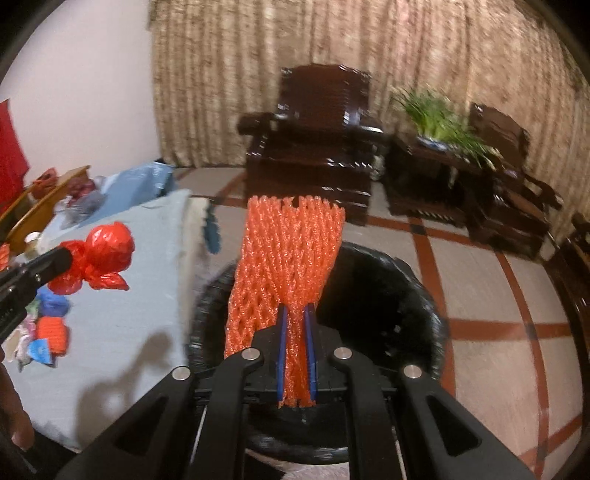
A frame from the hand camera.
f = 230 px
I'd like the distance from the camera to the point at (x=293, y=129). Give it in cm. Leave out the unit.
158
I'd like the distance from the camera to the point at (x=226, y=156). Give it in cm. Leave out the unit.
215
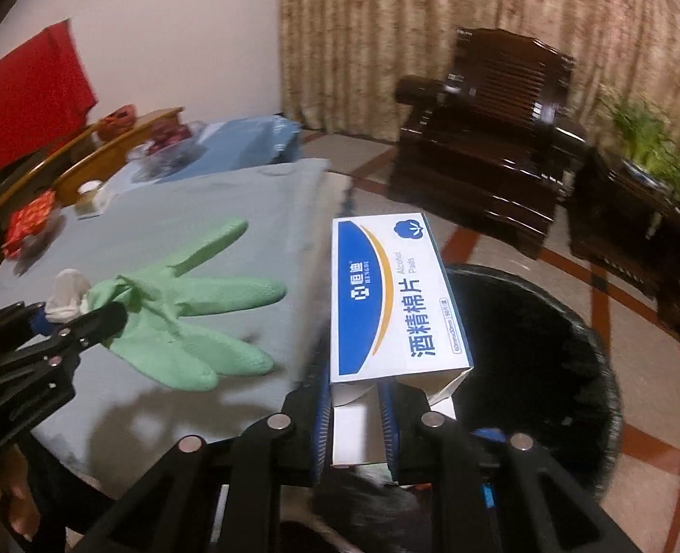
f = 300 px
I'd like the distance from the camera to the point at (x=556, y=347). Give it in cm. Leave out the unit.
28
I'd like the distance from the camera to the point at (x=576, y=234). Give it in cm. Leave out the unit.
113
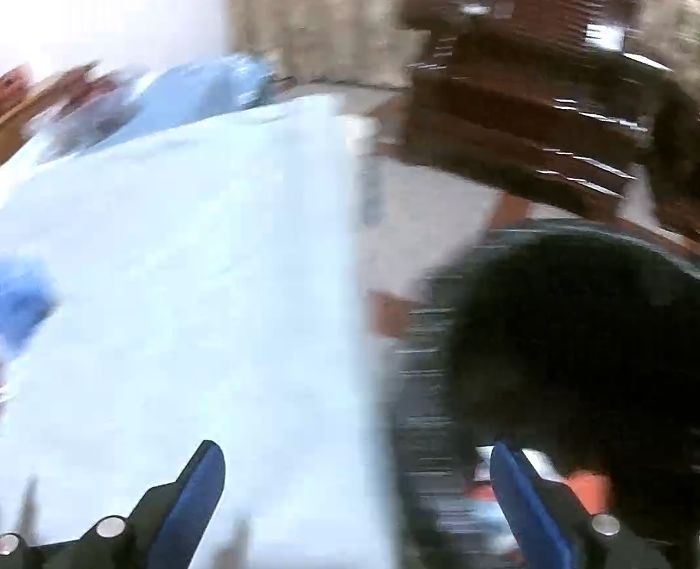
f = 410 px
I'd like the distance from the camera to the point at (x=289, y=12). Give it in cm. Leave out the unit.
198
I'd like the distance from the camera to the point at (x=65, y=197). Give it in cm. Leave out the unit.
48
